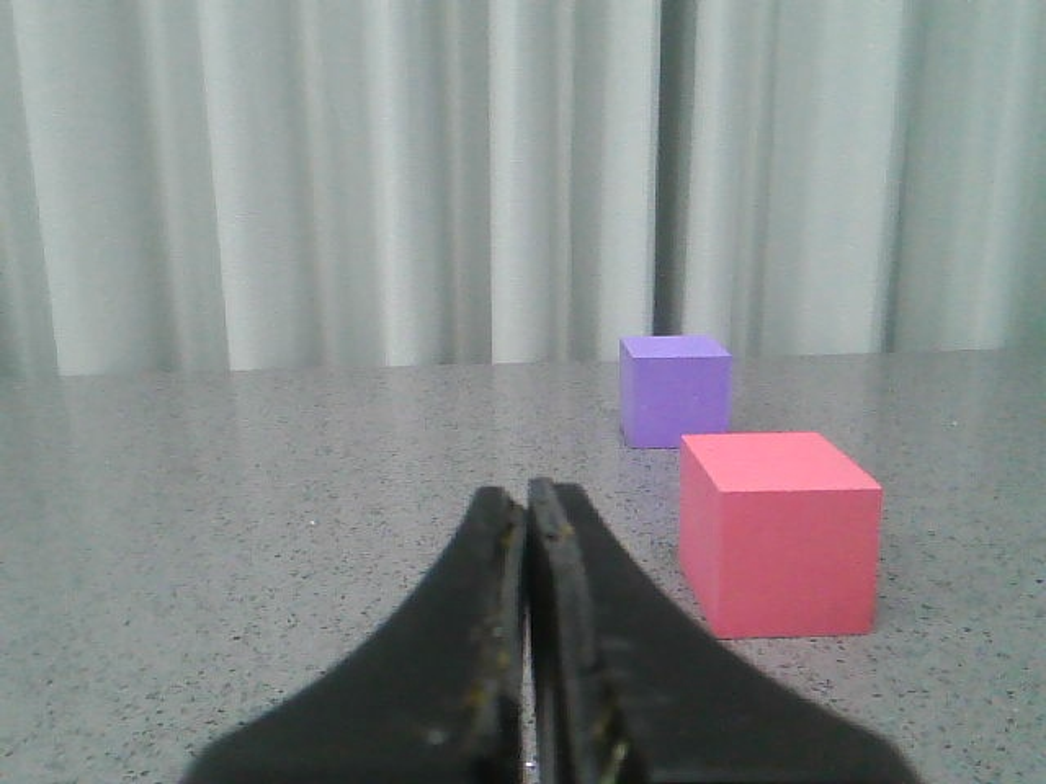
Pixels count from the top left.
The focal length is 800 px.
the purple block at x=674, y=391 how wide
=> 6.9 cm
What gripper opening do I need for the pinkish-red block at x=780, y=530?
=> 8.1 cm
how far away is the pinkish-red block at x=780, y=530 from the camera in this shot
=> 29.5 cm
